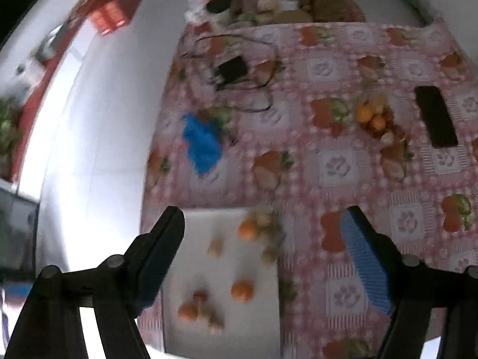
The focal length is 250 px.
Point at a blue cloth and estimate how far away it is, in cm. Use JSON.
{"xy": [205, 150], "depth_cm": 49.4}
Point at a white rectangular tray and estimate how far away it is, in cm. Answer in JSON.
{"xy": [251, 340], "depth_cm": 33.6}
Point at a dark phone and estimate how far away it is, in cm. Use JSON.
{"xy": [430, 99], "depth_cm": 48.2}
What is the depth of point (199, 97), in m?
0.57
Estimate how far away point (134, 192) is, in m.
1.07
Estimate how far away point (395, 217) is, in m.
0.40
